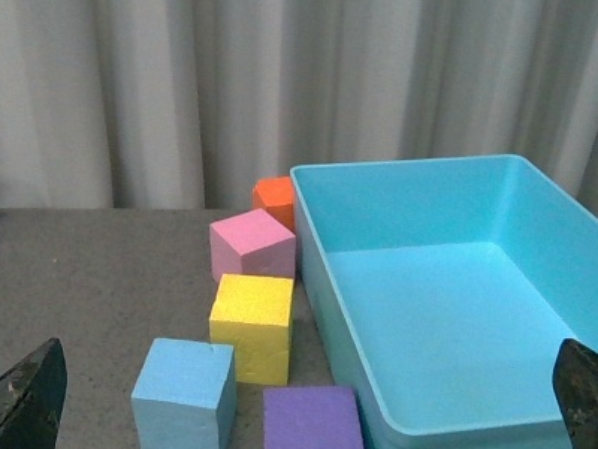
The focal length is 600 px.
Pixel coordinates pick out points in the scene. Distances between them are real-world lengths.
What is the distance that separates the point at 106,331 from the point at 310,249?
19.2 centimetres

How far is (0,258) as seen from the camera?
59.7 centimetres

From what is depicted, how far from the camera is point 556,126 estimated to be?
724 millimetres

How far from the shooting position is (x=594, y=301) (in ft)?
1.67

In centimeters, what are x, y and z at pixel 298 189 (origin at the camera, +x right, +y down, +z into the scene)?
(-0.1, -3.2, 54.8)

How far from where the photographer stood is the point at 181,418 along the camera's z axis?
14.91 inches

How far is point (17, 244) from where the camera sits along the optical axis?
0.62m

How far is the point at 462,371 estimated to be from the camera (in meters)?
0.49

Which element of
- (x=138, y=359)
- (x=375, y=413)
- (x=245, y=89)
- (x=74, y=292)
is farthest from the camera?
(x=245, y=89)

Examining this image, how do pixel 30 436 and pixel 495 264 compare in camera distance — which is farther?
pixel 495 264

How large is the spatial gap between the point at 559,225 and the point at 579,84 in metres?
0.22

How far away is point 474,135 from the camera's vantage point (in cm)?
71.4

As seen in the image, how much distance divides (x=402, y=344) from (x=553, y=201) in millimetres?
195

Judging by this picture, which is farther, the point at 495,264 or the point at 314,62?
the point at 314,62

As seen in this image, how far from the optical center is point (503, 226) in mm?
644

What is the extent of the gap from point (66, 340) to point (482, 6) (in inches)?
21.39

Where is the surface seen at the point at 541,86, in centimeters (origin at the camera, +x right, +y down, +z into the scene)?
(27.6, -15.8, 70.0)

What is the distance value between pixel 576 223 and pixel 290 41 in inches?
13.11

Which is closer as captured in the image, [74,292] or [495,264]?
[74,292]

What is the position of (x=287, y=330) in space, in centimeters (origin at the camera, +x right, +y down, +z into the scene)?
(-0.9, 7.7, 43.8)

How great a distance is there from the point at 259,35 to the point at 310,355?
0.35 meters

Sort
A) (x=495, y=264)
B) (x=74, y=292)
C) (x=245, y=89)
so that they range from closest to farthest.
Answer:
(x=74, y=292) < (x=495, y=264) < (x=245, y=89)

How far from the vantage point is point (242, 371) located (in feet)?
1.52
